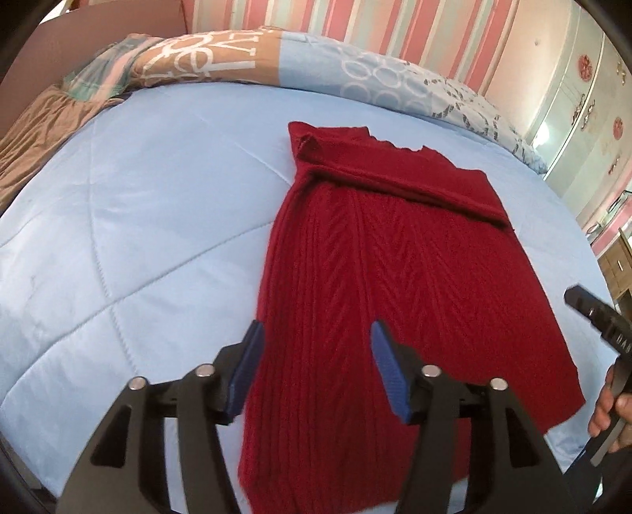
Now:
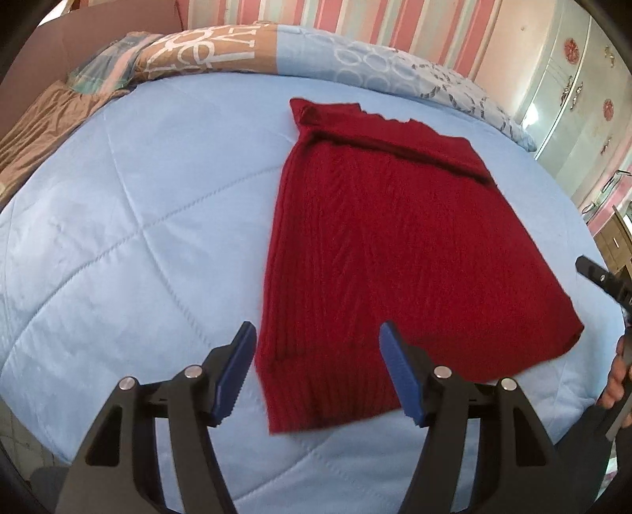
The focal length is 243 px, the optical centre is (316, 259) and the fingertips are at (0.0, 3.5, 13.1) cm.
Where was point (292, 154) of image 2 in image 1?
[286, 203]
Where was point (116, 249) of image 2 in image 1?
[87, 325]
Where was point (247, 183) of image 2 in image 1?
[232, 244]
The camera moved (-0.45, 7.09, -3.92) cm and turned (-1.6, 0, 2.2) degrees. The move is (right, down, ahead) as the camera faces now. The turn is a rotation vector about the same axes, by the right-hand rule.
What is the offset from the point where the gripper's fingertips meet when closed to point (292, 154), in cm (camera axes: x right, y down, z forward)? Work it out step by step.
Same point in image 1: (286, 203)
Lens distortion: too large to triangulate
Estimated depth ≈ 28.8 cm
Right of the camera ≈ -3.0 cm
Down from the camera ≈ -13.3 cm
From the fingertips = (right, down, depth) − fingertips = (-3.0, -13.3, 28.8) − (0.0, 3.5, 13.1) = (-3.0, -16.8, 15.7) cm
Is that point where the fingertips would close? no
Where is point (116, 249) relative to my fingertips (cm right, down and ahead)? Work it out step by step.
Same point in image 1: (87, 325)
Lens distortion: too large to triangulate
Estimated depth ≈ 17.9 cm
Right of the camera ≈ -19.7 cm
Down from the camera ≈ -1.0 cm
From the fingertips = (right, down, depth) − fingertips = (-19.7, -1.0, 17.9) − (0.0, 3.5, 13.1) = (-19.7, -4.5, 4.8) cm
Is that point where the fingertips would close? no
